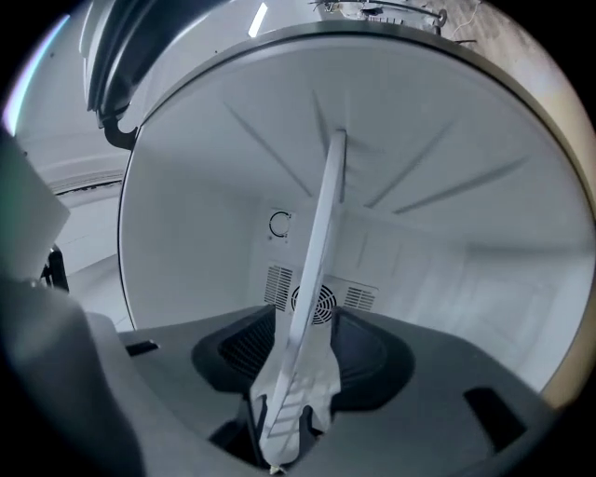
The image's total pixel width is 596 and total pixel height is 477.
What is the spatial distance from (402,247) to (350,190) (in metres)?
0.144

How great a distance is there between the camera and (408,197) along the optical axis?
0.337 ft

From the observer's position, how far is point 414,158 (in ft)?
0.176

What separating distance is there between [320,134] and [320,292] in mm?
216

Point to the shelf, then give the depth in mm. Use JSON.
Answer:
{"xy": [317, 243], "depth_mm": 61}

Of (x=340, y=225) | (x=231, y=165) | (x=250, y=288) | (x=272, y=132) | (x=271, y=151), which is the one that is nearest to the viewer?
(x=272, y=132)

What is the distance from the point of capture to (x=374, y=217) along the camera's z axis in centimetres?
20.2

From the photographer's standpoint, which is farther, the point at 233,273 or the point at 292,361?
the point at 233,273

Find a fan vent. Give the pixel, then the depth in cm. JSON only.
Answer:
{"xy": [324, 306], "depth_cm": 22.4}

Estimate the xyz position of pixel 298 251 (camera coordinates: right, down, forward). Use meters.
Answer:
(-0.006, 0.020, 0.241)

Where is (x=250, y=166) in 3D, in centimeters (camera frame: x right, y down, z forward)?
(-4.5, -6.5, 11.3)

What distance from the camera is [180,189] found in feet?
0.370

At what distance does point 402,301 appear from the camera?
0.646 feet

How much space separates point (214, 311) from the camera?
0.191 meters

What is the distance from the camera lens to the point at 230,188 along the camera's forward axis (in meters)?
0.177

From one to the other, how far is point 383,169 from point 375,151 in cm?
1.9

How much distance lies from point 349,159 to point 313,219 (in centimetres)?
15.6

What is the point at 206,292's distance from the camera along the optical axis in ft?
0.566

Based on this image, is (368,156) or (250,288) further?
(250,288)
